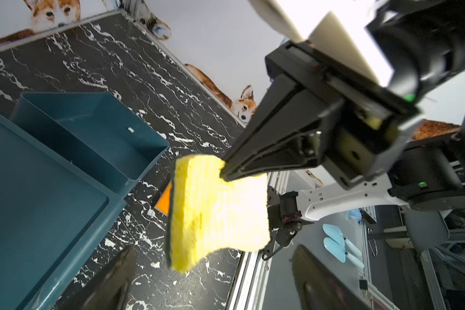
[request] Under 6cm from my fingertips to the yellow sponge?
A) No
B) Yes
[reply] B
